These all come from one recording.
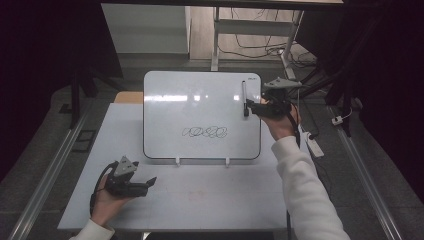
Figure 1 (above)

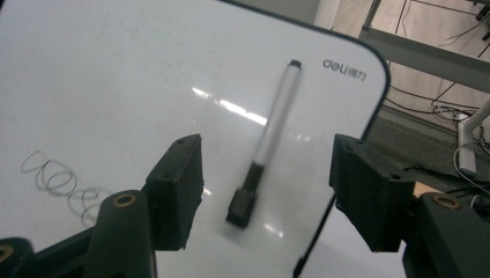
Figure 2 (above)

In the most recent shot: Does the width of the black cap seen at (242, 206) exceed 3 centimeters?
no
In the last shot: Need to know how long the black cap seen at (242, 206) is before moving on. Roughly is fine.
roughly 3 centimeters
